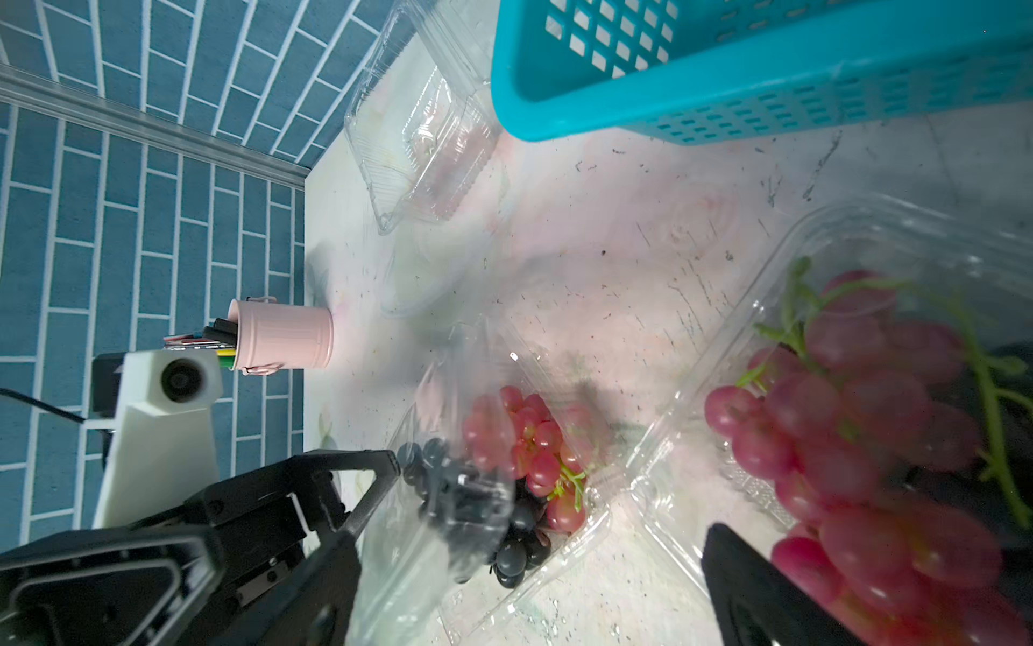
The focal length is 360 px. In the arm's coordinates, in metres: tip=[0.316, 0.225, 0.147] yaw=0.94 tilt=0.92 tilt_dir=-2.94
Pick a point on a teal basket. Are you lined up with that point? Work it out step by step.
Teal basket: pixel (690, 72)
Going straight down, the gripper lands at: (700, 456)
Error right in the image ≈ 0.038 m, ignoring height (the point only appears left of the landing spot because of the viewpoint)
Error up in the image ≈ 0.118 m
Image right, in the arm's axes = (cos(yaw), sin(yaw)) = (cos(0.94), sin(0.94)) = (0.590, 0.808)
Image up, in the arm's axes = (-sin(yaw), cos(yaw)) = (-0.808, 0.590)
Move = error right * image right + error up * image up = 0.038 * (0.590, 0.808) + 0.118 * (-0.808, 0.590) = (-0.073, 0.100) m
Goal = tip + move = (0.316, 0.225) + (-0.073, 0.100) = (0.243, 0.325) m
Distance to move = sqrt((-0.073)^2 + 0.100^2) = 0.124 m
Lined up (within 0.02 m)? 0.124 >= 0.02, so no
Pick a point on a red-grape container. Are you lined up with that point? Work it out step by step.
Red-grape container: pixel (851, 407)
Going straight down, the gripper lands at: (700, 456)
Error right in the image ≈ 0.064 m
Error up in the image ≈ 0.032 m
Image right, in the arm's axes = (cos(yaw), sin(yaw)) = (cos(0.94), sin(0.94)) = (0.590, 0.808)
Image up, in the arm's axes = (-sin(yaw), cos(yaw)) = (-0.808, 0.590)
Move = error right * image right + error up * image up = 0.064 * (0.590, 0.808) + 0.032 * (-0.808, 0.590) = (0.012, 0.071) m
Goal = tip + move = (0.316, 0.225) + (0.012, 0.071) = (0.328, 0.296) m
Distance to move = sqrt(0.012^2 + 0.071^2) = 0.072 m
Lined up (within 0.02 m)? 0.072 >= 0.02, so no
